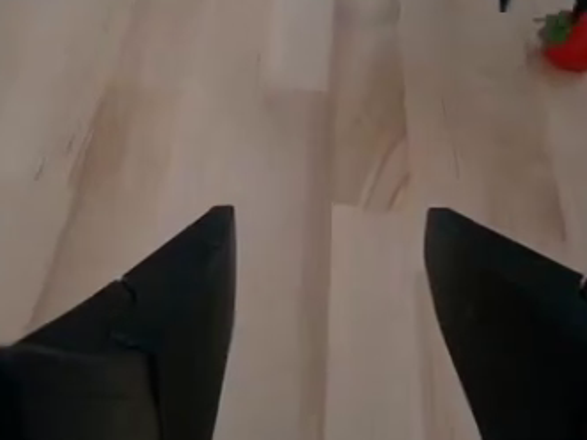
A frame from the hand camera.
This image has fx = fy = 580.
(1) Would the NumPy slice img[:, :img.shape[1] // 2] include the larger red fruit at (568, 34)?
A: yes B: no
Solution: B: no
(2) If this image were split down the middle into two tiles, which tile would lack the larger red fruit at (568, 34), right or left?
A: left B: right
Solution: A: left
